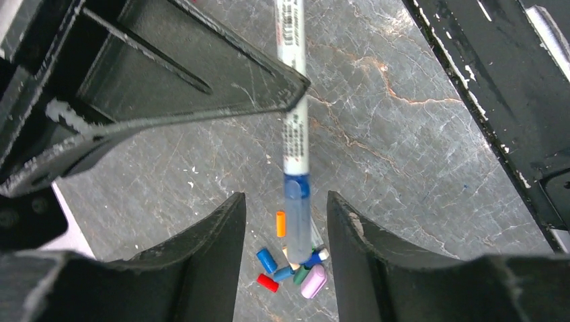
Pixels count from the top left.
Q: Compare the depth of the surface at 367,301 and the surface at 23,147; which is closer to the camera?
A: the surface at 367,301
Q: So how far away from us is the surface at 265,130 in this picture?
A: 356 mm
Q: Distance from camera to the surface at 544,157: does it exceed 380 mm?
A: no
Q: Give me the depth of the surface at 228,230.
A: 103 mm
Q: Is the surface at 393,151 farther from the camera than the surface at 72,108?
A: yes
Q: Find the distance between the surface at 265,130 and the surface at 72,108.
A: 254 mm
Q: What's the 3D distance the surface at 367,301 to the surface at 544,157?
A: 262 mm
